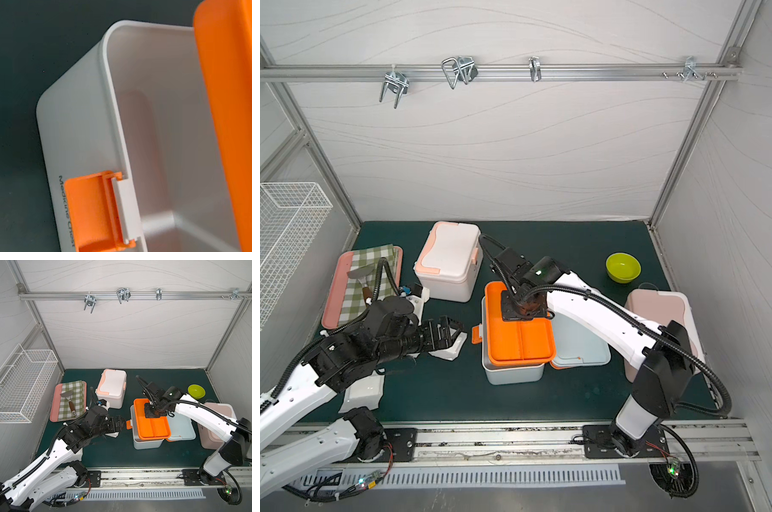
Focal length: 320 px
Relative to the camera, is pixel (198, 18) nearer than pixel (88, 96)? Answer yes or no.
Answer:
yes
What's the 3D distance the open box seen at (93, 108) to pixel (9, 99)? A rough figure will do.
Answer:
4 in
distance from camera to the open box seen at (93, 108)? A rough figure will do.
Answer:
8 in
Please tell me the depth of pixel (9, 99) as seen from the camera. A rough figure will do.
Answer:
11 in
What depth does the camera see pixel (155, 218) at? A rough figure will do.
Answer:
14 in
Give an estimate of the distance between pixel (229, 9) and pixel (155, 218). A rough figure will do.
Answer:
9 in
Compare the depth of pixel (229, 9) and pixel (154, 168). Which is farther?
Answer:
pixel (154, 168)
quick q: pixel (101, 161) under 20 in from the cam? Answer yes or no.
Answer:
yes
